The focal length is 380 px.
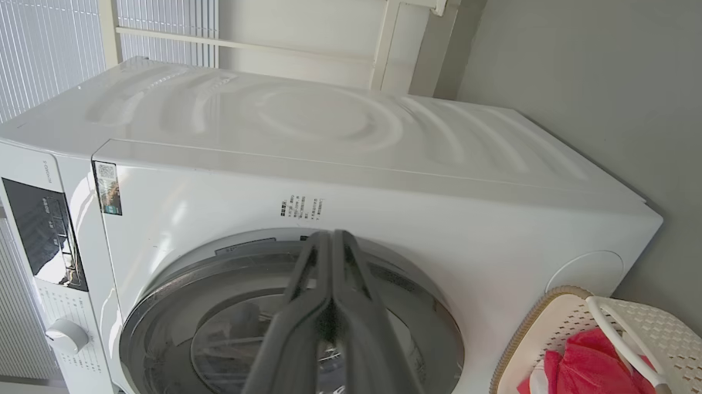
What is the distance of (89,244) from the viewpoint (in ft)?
1.45

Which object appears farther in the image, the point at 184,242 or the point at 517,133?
the point at 517,133

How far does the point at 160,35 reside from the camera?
1123 millimetres

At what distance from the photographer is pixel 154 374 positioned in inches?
20.14

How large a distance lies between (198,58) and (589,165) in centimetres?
112.2

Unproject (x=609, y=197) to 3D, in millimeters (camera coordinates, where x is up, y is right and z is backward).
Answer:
(0, 326, -502)

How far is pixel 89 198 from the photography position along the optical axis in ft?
1.33

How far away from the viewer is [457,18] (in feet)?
3.40

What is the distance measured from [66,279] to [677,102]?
2.788ft

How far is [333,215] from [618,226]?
0.35 m

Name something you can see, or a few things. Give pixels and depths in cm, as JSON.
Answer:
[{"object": "control panel", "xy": [45, 231], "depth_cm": 43.8}, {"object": "door", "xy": [232, 341], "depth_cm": 54.0}]

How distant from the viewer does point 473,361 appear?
0.60 m

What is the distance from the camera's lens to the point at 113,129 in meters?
0.44

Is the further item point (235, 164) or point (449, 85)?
point (449, 85)

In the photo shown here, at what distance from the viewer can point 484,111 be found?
0.76 meters

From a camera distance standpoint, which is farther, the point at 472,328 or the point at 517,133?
the point at 517,133

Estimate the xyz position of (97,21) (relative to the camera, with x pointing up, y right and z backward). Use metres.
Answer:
(0.586, -0.843, -1.136)

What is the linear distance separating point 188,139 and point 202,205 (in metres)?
0.10
